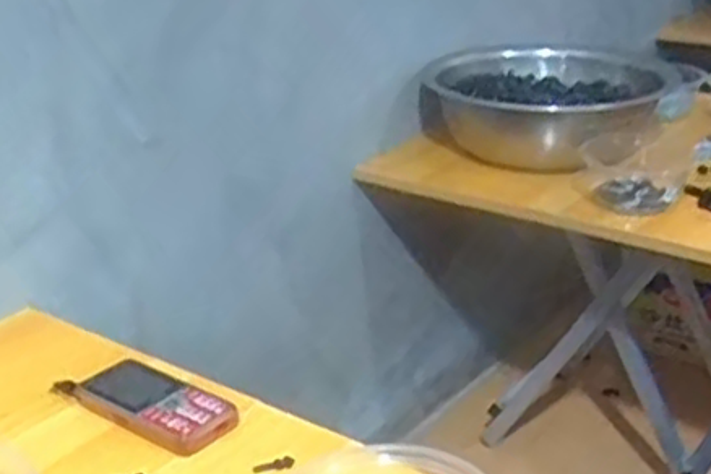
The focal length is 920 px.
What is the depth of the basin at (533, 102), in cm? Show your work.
Edge pixels: (418, 79), (678, 79)
True size parallel to the image plane ~ 37.6 cm
Size in the image = 678 - 418 = 260 px
Distance from the camera = focal length * true size / size in the image = 920 * 37.6 / 260 = 133.0 cm
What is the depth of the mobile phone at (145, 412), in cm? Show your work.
Edge pixels: (53, 387), (238, 421)
True size parallel to the image plane ~ 14.4 cm
Size in the image = sqrt((238 - 53)**2 + (421 - 387)**2) = 188 px
Distance from the camera = focal length * true size / size in the image = 920 * 14.4 / 188 = 70.5 cm
